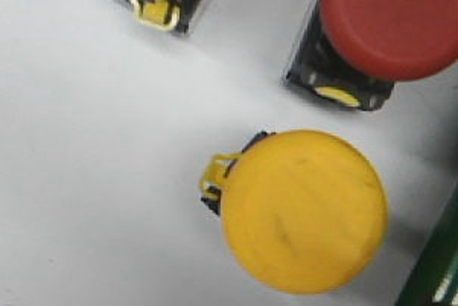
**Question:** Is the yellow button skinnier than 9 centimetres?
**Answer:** Yes.

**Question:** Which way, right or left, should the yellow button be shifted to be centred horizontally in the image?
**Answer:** Left.

